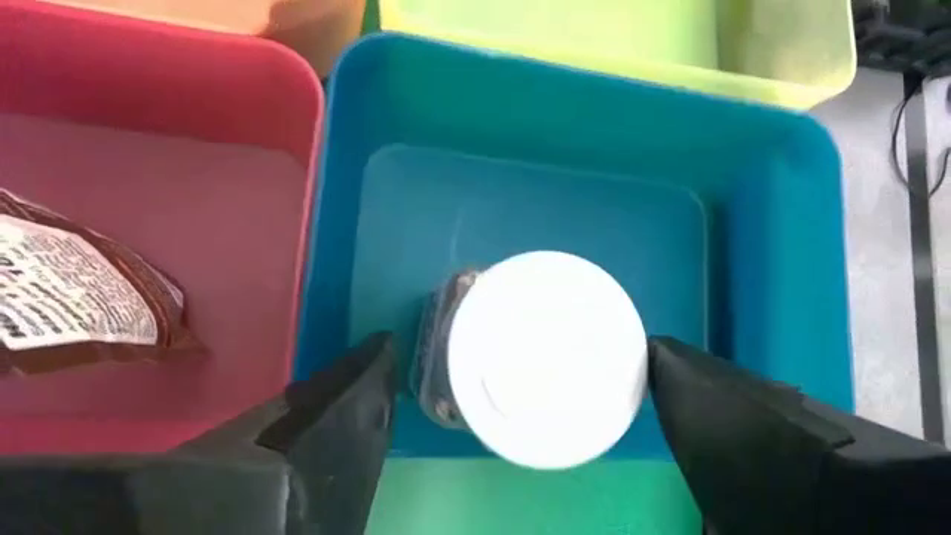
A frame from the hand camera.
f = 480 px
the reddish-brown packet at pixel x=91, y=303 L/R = Left.
